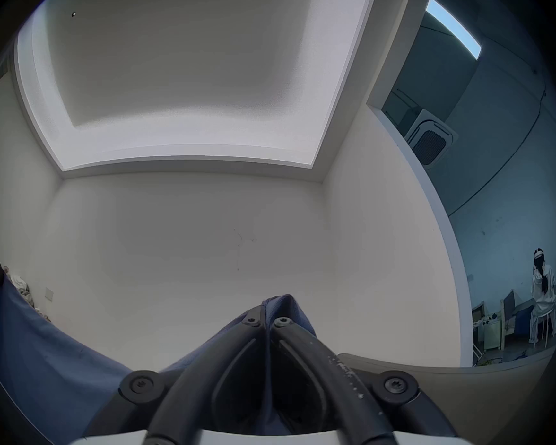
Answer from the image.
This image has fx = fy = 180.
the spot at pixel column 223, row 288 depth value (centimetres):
104.9
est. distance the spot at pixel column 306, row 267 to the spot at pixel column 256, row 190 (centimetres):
73.2
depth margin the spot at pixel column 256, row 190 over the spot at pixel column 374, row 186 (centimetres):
62.0
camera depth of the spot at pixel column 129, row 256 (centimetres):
102.0
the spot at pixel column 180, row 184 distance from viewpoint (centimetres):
140.5
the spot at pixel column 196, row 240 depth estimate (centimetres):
118.0
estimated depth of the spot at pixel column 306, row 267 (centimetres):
120.4
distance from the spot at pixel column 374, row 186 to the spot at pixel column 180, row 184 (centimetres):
145.1
